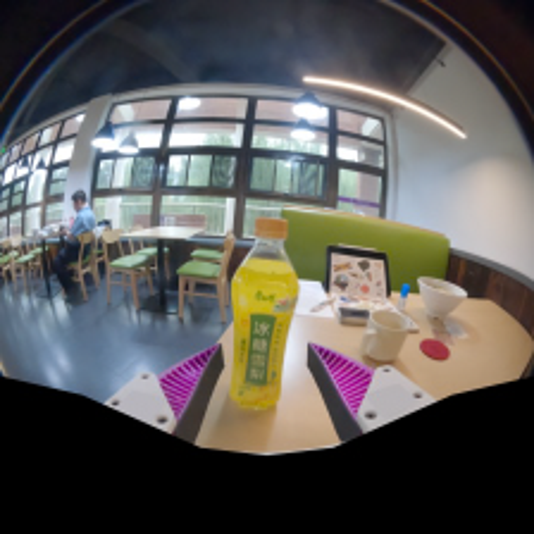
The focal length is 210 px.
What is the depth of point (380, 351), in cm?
30.9
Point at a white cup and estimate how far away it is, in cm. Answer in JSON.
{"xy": [385, 337], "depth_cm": 30.1}
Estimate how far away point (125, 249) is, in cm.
261.1
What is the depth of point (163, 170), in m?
2.770
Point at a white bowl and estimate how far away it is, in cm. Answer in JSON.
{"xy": [439, 296], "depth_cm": 43.6}
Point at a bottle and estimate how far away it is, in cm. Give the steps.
Location: (265, 284)
Edge pixels: (234, 312), (291, 314)
Apparent span = sqrt((291 - 234)^2 + (314 - 312)^2) = 57 px
Real span: about 5.4 cm
Distance from the camera = focal length * real span / apparent span = 210 * 5.4 / 57 = 19.9 cm
